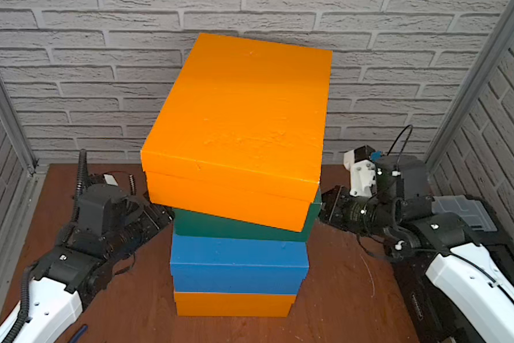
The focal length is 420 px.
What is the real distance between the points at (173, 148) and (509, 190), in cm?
80.0
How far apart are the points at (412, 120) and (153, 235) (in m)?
0.860
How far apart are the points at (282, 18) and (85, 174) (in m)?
0.589
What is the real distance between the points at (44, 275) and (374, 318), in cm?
72.3
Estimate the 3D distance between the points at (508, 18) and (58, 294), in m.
1.056
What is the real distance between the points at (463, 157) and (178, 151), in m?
0.895
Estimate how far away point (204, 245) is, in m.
0.768
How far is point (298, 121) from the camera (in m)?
0.631
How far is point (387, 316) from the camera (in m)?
0.940
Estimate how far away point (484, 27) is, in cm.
96.1
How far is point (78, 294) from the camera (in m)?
0.523
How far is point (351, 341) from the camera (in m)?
0.899
